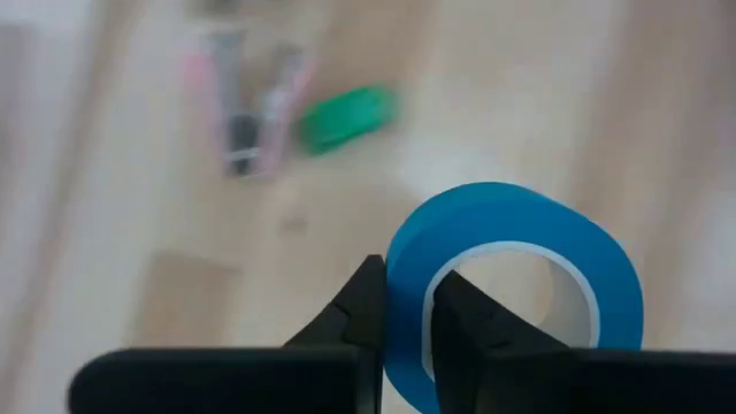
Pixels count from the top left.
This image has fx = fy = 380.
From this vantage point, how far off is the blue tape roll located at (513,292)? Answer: Seen from the camera, the blue tape roll located at (513,292) lies at a depth of 18.1 centimetres.
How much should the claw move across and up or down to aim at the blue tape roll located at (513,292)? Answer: The in-plane displacement between the gripper axis and the blue tape roll located at (513,292) amounts to 6.0 centimetres to the right and 4.6 centimetres down.
